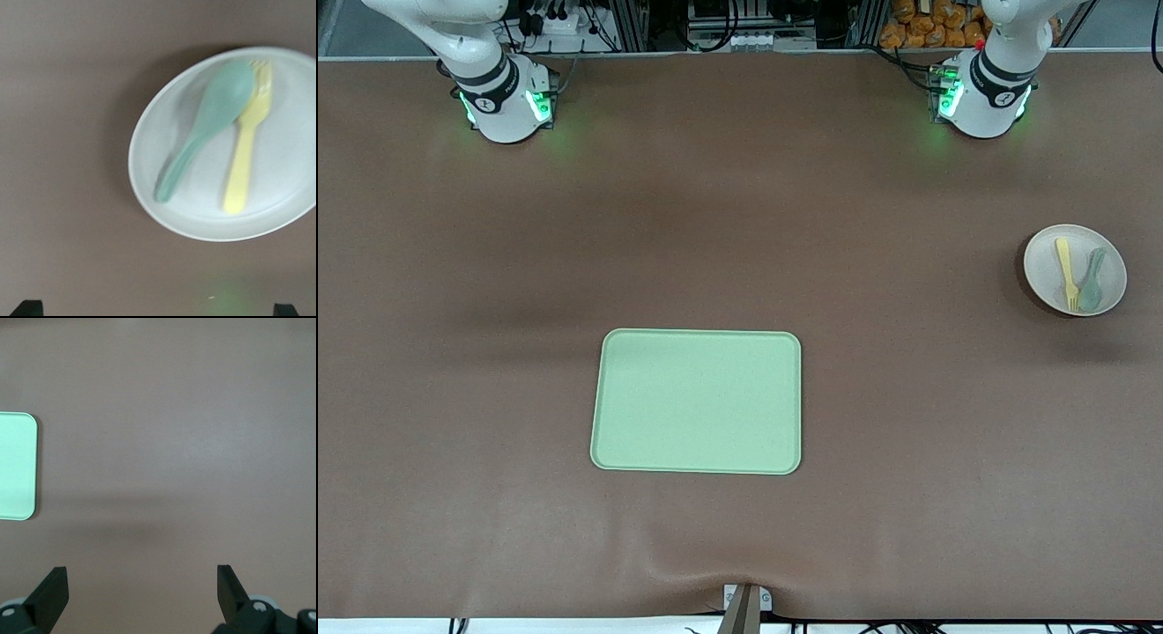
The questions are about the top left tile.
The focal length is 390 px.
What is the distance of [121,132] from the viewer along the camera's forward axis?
34.8 centimetres

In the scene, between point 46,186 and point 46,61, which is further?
point 46,186

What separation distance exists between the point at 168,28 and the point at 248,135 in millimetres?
117

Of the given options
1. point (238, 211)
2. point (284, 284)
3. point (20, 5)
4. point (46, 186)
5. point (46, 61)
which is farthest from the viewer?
point (284, 284)

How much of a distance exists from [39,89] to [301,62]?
211 millimetres

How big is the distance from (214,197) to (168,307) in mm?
186

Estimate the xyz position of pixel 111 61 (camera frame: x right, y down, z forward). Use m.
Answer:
(-0.036, -0.075, 0.312)

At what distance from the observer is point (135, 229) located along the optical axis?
1.350 ft

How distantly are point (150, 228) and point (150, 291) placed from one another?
104 mm

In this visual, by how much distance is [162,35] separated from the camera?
304 millimetres

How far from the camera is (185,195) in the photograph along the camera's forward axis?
0.384 metres

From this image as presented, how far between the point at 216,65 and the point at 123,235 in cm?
20.3

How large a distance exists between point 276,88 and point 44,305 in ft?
1.184

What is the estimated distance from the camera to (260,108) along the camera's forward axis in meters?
0.325

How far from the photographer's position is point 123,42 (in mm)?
305

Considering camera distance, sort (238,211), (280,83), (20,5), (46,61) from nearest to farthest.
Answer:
(20,5)
(46,61)
(280,83)
(238,211)

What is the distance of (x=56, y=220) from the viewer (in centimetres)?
39.5

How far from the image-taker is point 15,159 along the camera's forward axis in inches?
13.90

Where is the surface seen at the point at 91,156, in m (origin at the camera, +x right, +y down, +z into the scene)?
(-0.060, 0.000, 0.359)

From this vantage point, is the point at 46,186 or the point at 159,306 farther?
the point at 159,306

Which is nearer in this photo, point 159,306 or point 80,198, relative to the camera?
point 80,198

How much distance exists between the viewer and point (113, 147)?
35.6 cm

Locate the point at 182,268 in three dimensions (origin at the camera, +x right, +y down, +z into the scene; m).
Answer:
(0.028, 0.130, 0.450)
